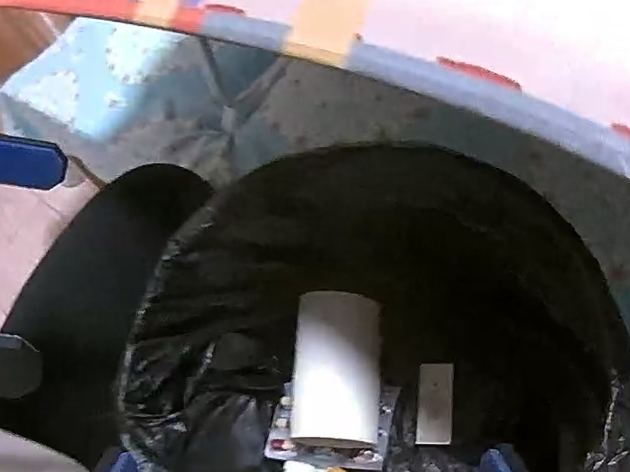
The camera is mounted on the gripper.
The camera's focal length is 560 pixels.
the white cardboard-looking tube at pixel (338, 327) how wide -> Probably around 5.5 cm.
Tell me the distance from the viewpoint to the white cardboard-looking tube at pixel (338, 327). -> Maybe 35.9 cm.
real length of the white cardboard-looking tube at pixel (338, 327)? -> Maybe 10.0 cm.
